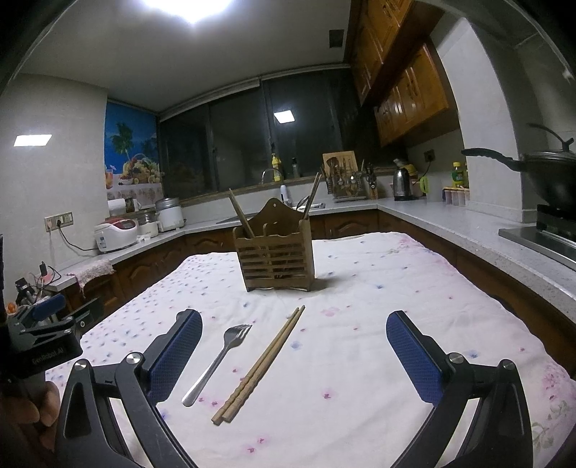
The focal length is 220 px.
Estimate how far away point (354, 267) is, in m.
0.51
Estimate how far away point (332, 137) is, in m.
1.99
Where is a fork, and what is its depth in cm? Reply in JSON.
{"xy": [234, 335], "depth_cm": 31.2}
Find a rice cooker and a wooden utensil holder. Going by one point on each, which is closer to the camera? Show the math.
Rice cooker: at (169, 210), depth ≈ 178.4 cm
Wooden utensil holder: at (274, 259), depth ≈ 44.5 cm
Comparison: 44.5 < 178.4
Closer to the camera: wooden utensil holder
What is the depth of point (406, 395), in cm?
15.8
